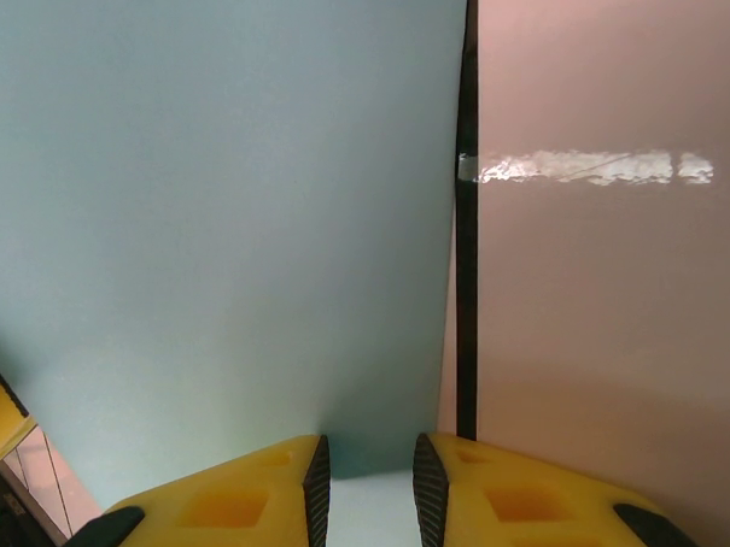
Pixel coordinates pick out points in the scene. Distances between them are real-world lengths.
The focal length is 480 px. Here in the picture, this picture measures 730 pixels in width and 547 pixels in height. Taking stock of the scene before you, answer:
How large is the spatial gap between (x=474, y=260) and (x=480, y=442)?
1.28 inches

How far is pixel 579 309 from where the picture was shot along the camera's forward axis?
0.067m

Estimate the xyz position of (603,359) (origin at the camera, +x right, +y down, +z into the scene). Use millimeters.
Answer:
(34, 12, 67)

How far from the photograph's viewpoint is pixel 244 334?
116 millimetres

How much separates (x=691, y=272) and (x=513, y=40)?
3.8 cm

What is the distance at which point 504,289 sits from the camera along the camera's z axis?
0.243 ft

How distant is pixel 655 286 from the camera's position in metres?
0.060

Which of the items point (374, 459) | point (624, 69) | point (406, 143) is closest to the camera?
point (624, 69)

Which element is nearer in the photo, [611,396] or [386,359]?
[611,396]

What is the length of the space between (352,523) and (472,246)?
3.00 inches

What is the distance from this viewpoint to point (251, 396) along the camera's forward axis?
120 mm

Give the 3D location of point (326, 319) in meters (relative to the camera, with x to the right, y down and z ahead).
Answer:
(-0.008, 0.010, 0.097)

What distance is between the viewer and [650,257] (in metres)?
0.060

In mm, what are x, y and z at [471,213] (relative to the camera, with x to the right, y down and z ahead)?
(17, -9, 75)

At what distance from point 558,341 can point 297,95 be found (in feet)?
0.201

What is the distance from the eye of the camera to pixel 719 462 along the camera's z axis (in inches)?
2.38

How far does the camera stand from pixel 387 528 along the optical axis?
104mm

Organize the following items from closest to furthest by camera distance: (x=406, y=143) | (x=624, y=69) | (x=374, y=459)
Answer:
(x=624, y=69)
(x=406, y=143)
(x=374, y=459)

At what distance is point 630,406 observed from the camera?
66mm

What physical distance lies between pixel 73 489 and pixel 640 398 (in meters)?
0.334

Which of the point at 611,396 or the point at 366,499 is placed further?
the point at 366,499

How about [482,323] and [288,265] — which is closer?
[482,323]
